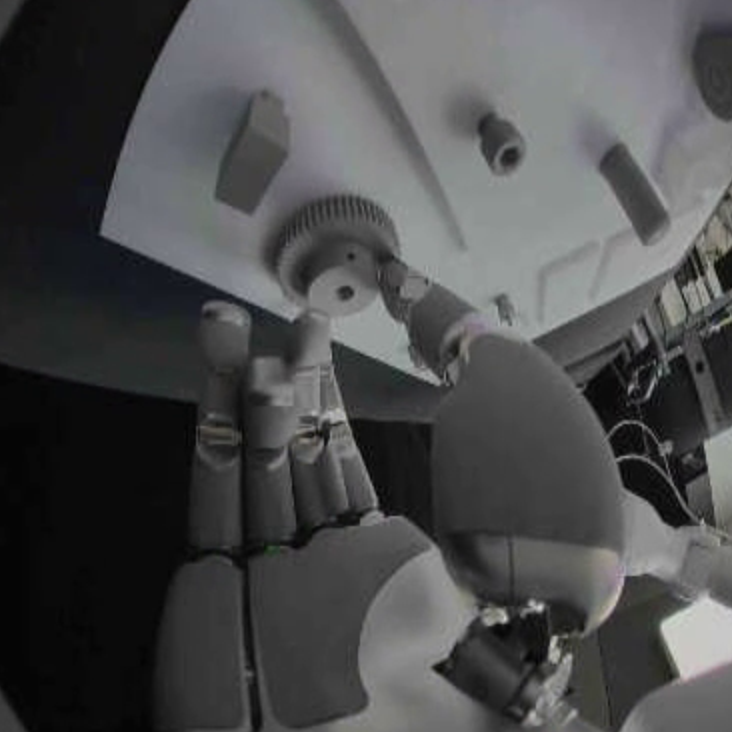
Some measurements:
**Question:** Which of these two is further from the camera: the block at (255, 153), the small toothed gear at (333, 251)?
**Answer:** That's the small toothed gear.

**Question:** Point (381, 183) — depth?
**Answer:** Point (381, 183) sits about 9.8 cm away.

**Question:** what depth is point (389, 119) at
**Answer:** Maybe 7.7 cm.

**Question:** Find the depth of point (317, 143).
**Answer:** Somewhere near 7.9 cm.

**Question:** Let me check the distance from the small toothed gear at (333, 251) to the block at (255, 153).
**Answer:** Close to 5.3 cm.

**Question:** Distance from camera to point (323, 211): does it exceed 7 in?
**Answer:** Nope

